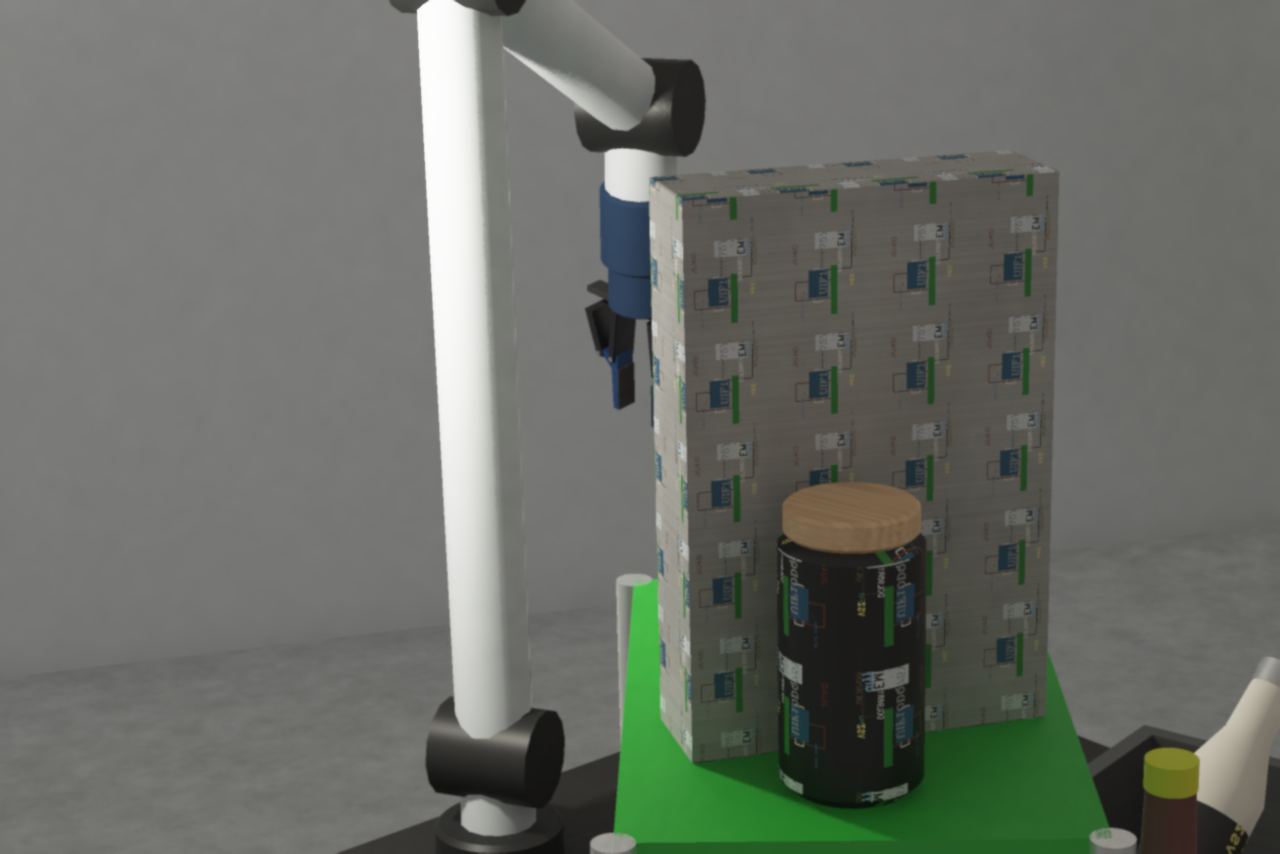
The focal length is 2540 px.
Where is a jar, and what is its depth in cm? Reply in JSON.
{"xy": [851, 644], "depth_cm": 118.9}
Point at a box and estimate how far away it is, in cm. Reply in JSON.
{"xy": [853, 383], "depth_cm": 123.9}
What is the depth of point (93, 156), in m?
3.952
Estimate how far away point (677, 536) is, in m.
1.258
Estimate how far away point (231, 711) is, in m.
3.983
